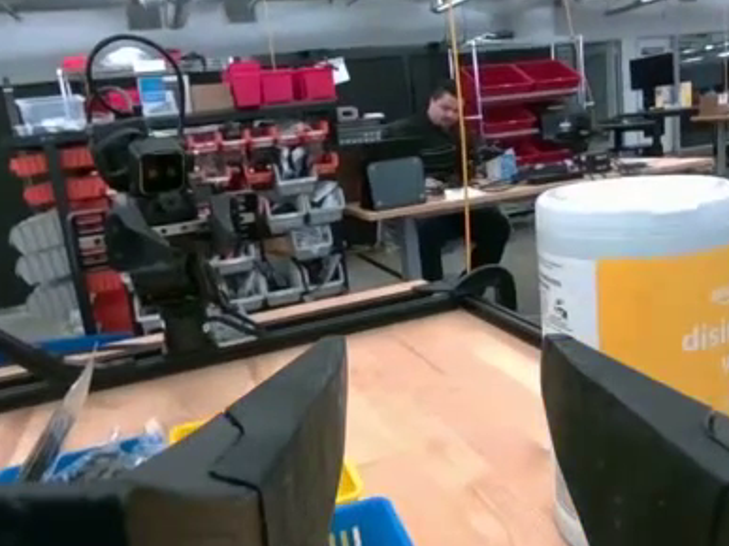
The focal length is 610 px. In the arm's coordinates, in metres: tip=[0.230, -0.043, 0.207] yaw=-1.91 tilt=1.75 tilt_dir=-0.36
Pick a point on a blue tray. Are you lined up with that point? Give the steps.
Blue tray: at (370, 537)
Where the gripper would land if lowered straight down: below the image
Gap right in the image ~ -0.041 m
Gap up in the image ~ 0.197 m
Image right, in the arm's axes = (cos(yaw), sin(yaw)) = (cos(-1.91), sin(-1.91)) = (-0.333, -0.943)
Image up, in the arm's axes = (-sin(yaw), cos(yaw)) = (0.943, -0.333)
Move = gap right * image right + gap up * image up = -0.041 * (-0.333, -0.943) + 0.197 * (0.943, -0.333) = (0.199, -0.027) m
New position = tip + move = (0.230, -0.043) + (0.199, -0.027) = (0.429, -0.070) m
Distance to move = sqrt(0.199**2 + (-0.027)**2) = 0.201 m
Lined up (within 0.02 m)? 0.201 >= 0.02, so no
